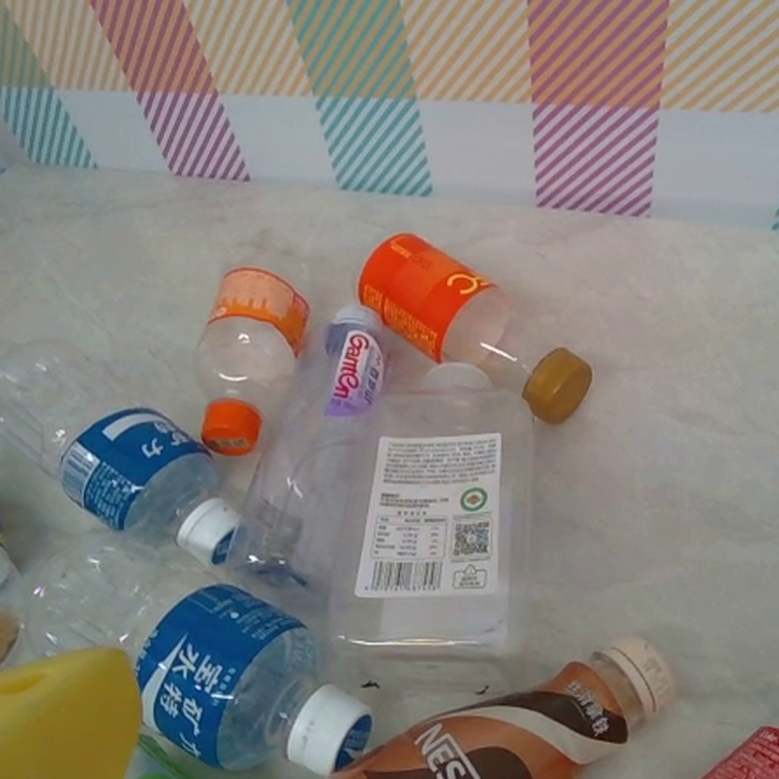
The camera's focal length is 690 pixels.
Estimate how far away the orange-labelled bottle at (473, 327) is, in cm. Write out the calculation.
True span ≈ 15.6 cm
Endpoints: (368, 257), (582, 400)
Apparent span = √((582 - 368)² + (400 - 257)²) = 257 px
Distance = focal length · true span / apparent span = 690 · 15.6 / 257 = 41.9 cm
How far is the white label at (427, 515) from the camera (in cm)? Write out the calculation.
True span ≈ 5.8 cm
Endpoints: (369, 515), (498, 515)
Apparent span = 498 - 369 = 129 px
Distance = focal length · true span / apparent span = 690 · 5.8 / 129 = 31.0 cm
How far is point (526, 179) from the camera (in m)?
0.53
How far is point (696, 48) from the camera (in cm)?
42.0
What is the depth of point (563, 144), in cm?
49.4
